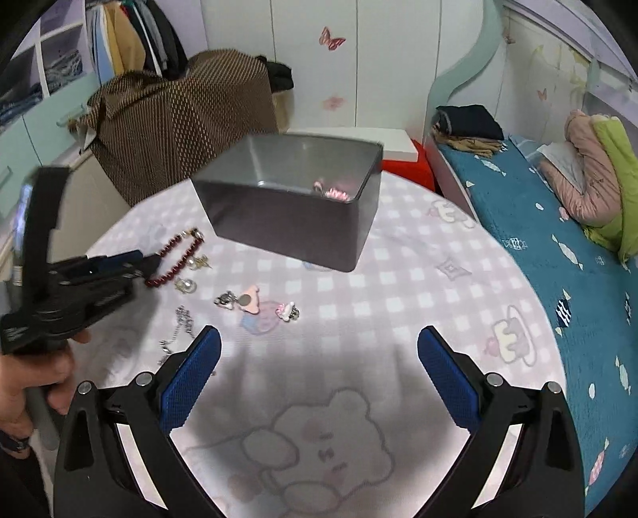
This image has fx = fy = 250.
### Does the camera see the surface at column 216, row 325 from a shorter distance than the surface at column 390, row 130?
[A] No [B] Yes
[B]

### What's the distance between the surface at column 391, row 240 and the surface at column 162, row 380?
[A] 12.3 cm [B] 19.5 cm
[B]

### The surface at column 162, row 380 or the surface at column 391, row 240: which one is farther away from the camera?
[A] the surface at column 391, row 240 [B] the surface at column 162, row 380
[A]

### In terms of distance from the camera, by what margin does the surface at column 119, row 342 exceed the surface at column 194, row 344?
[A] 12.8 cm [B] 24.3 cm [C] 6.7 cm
[C]

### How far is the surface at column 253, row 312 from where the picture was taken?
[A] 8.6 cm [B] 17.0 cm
[B]

